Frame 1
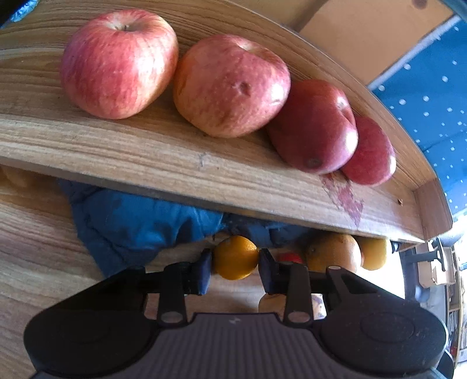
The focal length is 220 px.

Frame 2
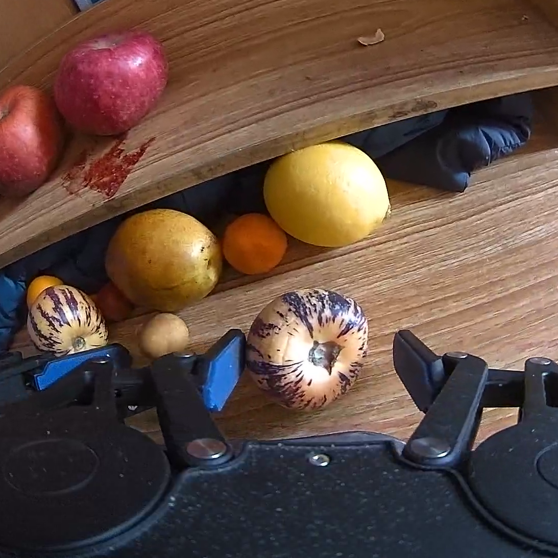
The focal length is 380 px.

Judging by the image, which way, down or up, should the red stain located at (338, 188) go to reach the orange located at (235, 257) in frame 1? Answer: Down.
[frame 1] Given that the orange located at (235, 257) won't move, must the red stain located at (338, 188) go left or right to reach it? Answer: Left.
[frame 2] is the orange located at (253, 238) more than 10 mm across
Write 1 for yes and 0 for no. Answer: 1
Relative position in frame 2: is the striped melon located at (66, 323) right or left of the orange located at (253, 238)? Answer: Left.
